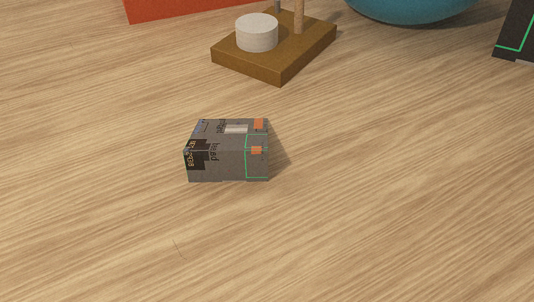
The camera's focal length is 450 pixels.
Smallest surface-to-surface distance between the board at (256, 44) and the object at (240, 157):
3.2 centimetres
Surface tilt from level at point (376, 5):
58 deg
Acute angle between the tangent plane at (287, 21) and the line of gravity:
90 deg
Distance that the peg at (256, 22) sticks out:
1.5 centimetres
